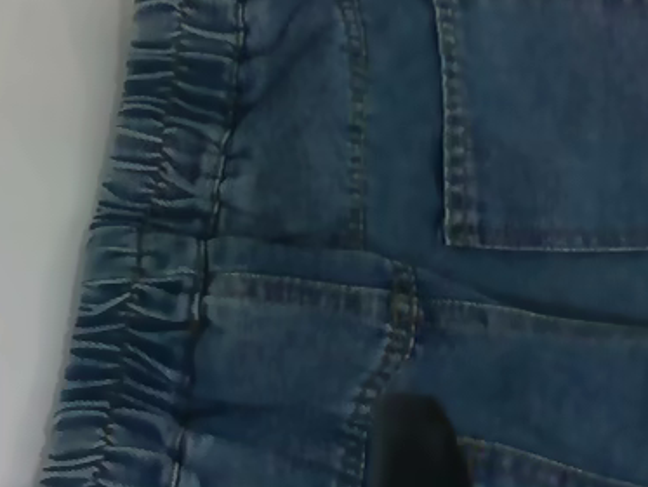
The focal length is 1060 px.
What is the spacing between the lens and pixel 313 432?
36.5 cm

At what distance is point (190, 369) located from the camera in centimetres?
35.1

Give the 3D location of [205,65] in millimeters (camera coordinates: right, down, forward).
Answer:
(-43, -65, 386)

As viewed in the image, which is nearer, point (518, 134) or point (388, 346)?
point (388, 346)

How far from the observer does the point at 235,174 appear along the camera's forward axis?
0.38 meters

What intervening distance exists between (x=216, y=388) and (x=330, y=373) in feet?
0.13

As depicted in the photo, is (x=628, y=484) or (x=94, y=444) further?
(x=628, y=484)

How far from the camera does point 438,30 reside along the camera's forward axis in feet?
1.43

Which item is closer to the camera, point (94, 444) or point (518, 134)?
point (94, 444)

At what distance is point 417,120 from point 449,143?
1.5cm

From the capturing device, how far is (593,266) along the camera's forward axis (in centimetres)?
43.0

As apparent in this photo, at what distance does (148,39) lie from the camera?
1.244 ft

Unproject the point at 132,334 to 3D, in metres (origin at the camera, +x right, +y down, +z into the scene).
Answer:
(-0.063, 0.030, 0.350)

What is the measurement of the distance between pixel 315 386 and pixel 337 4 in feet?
0.50

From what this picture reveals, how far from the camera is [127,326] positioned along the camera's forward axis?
350mm

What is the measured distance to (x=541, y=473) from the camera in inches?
15.45

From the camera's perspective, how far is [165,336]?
351 mm

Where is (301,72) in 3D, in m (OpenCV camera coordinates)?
(-0.009, -0.065, 0.402)

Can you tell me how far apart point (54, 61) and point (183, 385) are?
0.13m

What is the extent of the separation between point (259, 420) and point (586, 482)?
12.6cm

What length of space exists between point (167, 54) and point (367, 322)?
0.395 ft
